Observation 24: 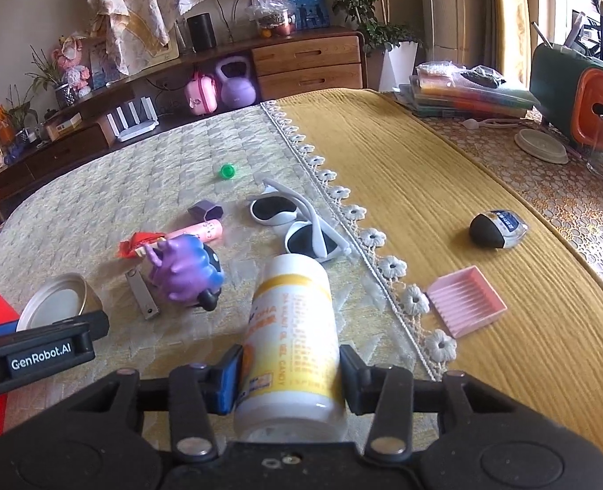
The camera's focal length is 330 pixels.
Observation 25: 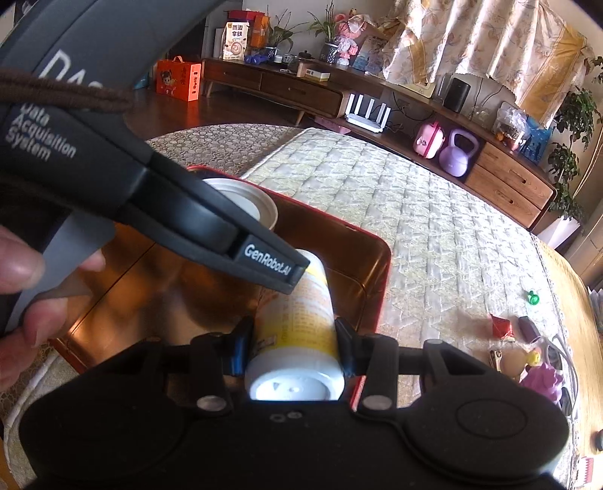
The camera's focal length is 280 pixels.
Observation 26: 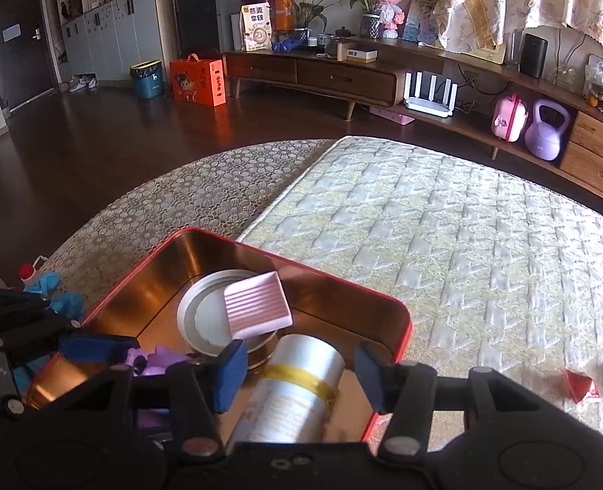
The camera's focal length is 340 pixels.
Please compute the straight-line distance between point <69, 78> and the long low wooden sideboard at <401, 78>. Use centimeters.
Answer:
438.9 cm
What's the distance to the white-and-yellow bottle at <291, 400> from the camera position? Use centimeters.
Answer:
16.3 cm
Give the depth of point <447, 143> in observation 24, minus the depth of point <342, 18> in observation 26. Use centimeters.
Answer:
-130.8 cm
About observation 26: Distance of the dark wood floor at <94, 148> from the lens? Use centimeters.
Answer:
181.7 cm
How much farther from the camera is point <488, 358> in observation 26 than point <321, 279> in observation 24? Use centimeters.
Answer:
6.9 cm
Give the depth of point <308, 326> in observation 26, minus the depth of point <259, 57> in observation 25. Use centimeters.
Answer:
-134.1 cm
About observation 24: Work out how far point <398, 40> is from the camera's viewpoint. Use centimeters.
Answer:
132.7 cm
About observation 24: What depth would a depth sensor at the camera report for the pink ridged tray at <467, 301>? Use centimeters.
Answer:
19.8 cm
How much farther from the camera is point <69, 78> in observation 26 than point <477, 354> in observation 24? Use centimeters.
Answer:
329.9 cm
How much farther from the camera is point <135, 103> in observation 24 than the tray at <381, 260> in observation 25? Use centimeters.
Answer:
131.6 cm
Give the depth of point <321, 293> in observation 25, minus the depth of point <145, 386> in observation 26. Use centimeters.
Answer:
5.3 cm
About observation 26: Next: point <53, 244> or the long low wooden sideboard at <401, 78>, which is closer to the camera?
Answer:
point <53, 244>
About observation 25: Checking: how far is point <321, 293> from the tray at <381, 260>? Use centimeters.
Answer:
8.6 cm
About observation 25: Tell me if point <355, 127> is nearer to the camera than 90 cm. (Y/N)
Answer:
N
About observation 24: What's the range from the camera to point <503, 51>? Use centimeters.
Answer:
107.9 cm
